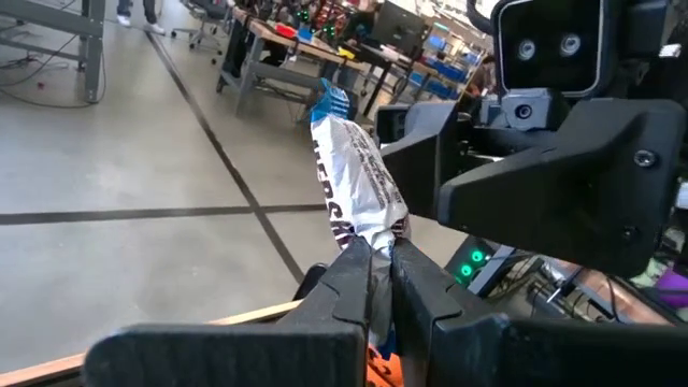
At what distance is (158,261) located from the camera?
5.279 feet

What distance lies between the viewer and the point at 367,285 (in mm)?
73

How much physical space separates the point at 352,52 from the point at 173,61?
2052mm

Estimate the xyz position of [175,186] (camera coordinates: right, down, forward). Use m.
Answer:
(-1.049, -0.061, 2.136)

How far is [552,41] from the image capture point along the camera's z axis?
154 mm

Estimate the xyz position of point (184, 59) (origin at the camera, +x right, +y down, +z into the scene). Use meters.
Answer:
(-1.962, -1.659, 4.195)

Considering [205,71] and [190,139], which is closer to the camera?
[190,139]

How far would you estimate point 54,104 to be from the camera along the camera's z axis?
2.32 m

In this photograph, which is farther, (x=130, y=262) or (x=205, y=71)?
(x=205, y=71)

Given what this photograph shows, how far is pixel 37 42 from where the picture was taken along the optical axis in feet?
8.43

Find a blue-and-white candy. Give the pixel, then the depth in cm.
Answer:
(352, 181), 9.7 cm

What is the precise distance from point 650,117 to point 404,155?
79 millimetres

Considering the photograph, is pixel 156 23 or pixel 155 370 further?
pixel 156 23

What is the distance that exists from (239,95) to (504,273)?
279.3 cm

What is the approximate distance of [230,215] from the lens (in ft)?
6.97

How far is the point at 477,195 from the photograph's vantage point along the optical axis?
0.324ft

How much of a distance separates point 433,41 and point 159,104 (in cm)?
367.6

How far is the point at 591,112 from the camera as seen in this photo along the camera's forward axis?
0.12 m
